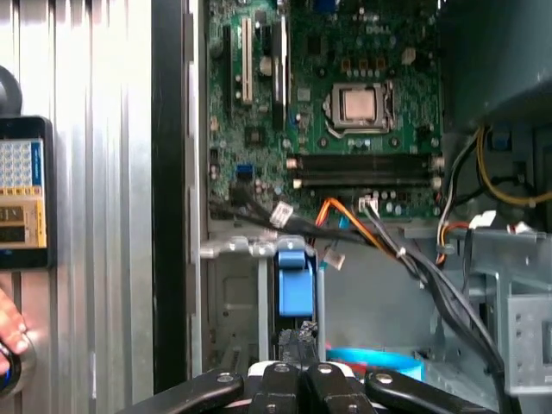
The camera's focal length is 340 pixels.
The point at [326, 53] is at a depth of 0.359 metres.
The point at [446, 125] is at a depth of 0.364 metres.
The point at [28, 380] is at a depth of 0.359 metres.
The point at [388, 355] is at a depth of 0.235 metres.
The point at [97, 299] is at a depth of 0.367 metres.
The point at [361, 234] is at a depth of 0.308 metres.
